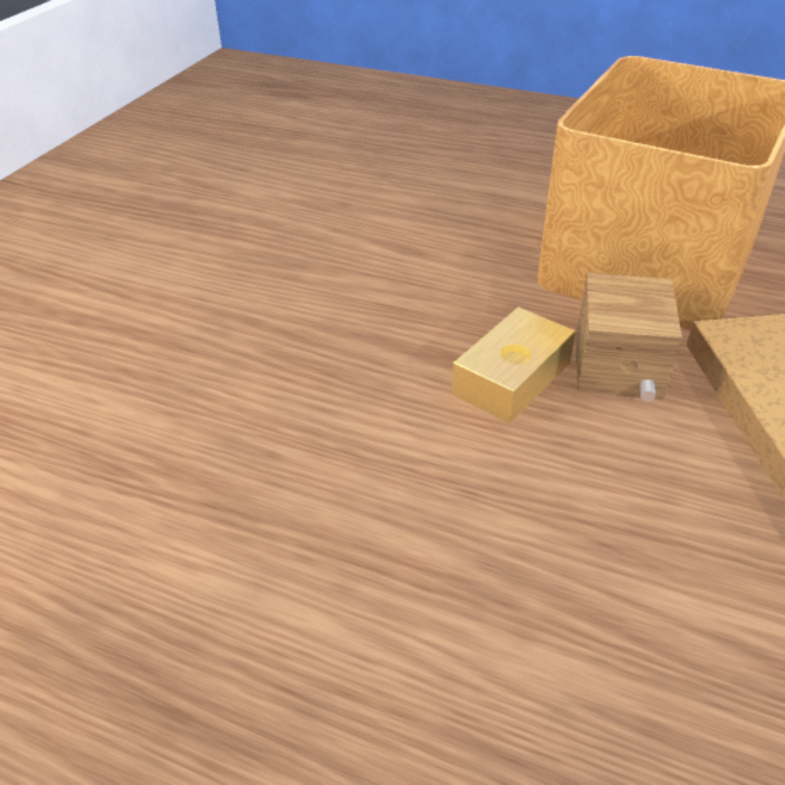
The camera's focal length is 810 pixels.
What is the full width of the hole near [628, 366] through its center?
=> 1.2 centimeters
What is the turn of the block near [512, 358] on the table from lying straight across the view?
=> 51 deg
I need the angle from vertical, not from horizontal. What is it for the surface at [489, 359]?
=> 90 deg
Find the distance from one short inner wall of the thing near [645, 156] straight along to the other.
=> 17.2 centimeters
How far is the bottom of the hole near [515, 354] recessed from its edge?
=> 0.7 centimeters
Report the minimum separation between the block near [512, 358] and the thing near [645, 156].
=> 7.5 centimeters
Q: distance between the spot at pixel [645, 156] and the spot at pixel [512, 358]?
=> 17.3 centimeters
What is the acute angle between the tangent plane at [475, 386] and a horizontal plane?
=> 90 deg
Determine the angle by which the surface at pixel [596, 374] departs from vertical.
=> 0 deg
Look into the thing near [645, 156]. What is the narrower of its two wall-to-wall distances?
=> 14.7 centimeters
